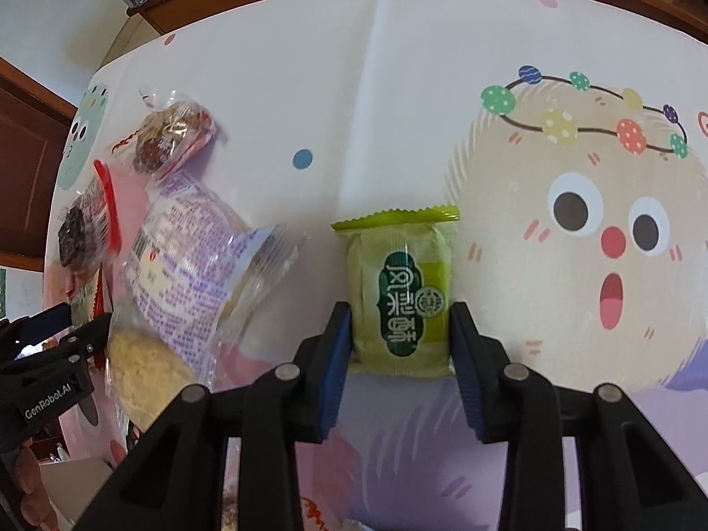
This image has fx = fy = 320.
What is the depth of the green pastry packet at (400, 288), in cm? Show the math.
Real span: about 6.2 cm
Endpoints: (394, 209), (407, 375)
Span in pixels = sqrt((407 - 394)^2 + (375 - 209)^2) = 167 px
Depth = focal length * real span / span in pixels = 320 * 6.2 / 167 = 11.9 cm
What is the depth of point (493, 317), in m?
0.126
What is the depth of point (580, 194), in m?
0.130
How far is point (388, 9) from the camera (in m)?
0.160
